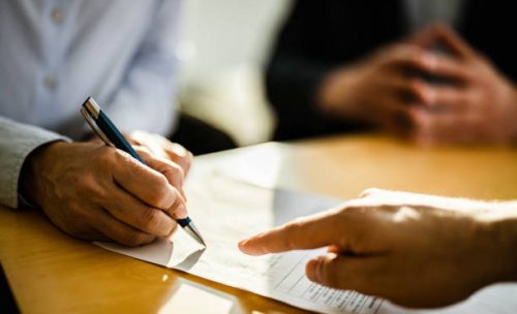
Measure how much further back the black pen @ (126,147) is relative to the point at (499,216). In cm, please. Number only.
=> 7.4
Measure how much further back the point at (68,65) is relative to the pen clip @ (95,126). In cm, please. Number only.
=> 17.7
What's the z-distance of the point at (134,192) from the camera in cm? Number only.
=> 47.3
